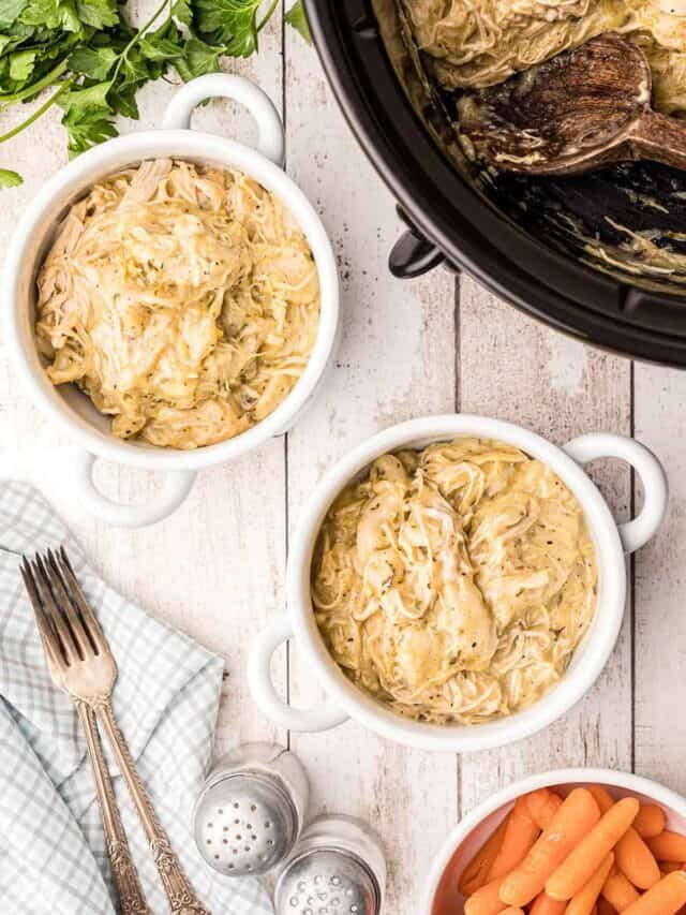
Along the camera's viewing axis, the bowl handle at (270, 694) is 75.4 centimeters out.
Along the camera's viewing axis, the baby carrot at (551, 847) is 77.5 centimeters out.
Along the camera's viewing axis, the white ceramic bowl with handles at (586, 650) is 75.0 centimeters out.
